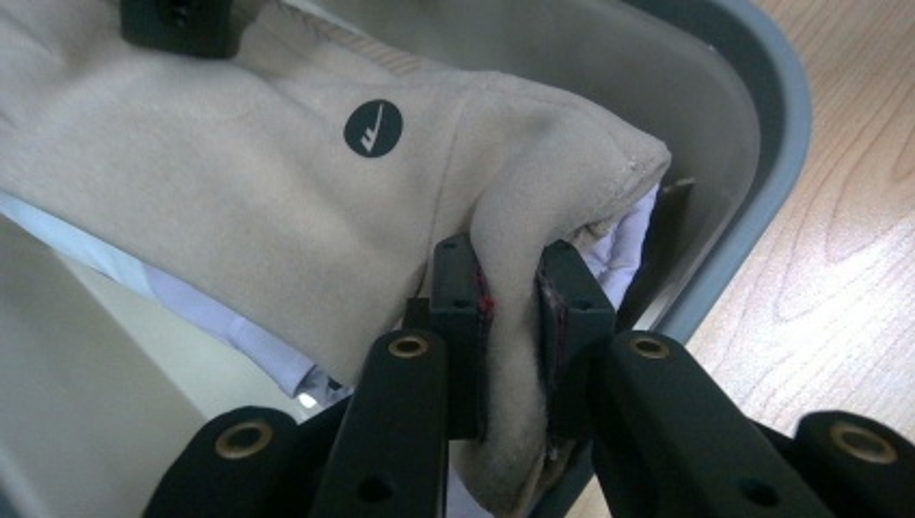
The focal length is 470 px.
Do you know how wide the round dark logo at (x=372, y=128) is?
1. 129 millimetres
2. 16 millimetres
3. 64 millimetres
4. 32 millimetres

2

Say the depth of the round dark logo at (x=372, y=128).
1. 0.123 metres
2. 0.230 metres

1

